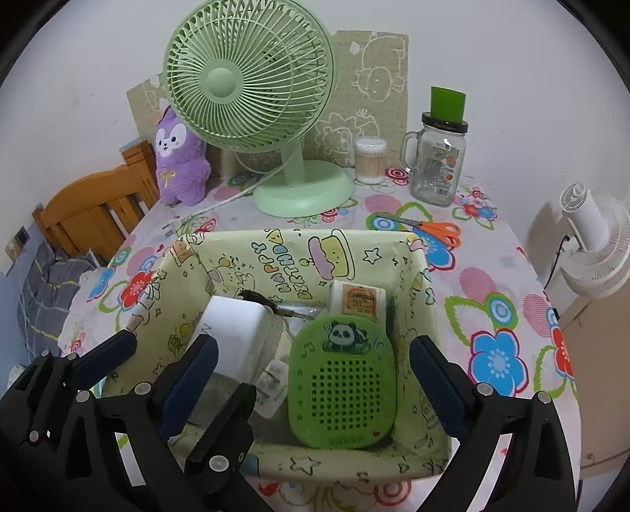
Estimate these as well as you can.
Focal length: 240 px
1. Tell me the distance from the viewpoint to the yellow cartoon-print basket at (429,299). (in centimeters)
12.6 cm
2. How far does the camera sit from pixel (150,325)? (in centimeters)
14.5 cm
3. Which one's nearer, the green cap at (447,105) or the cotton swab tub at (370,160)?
the green cap
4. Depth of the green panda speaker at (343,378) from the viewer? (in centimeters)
14.2 cm
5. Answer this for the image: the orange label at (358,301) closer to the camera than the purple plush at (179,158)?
yes
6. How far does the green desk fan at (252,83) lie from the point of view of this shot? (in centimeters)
18.1 cm
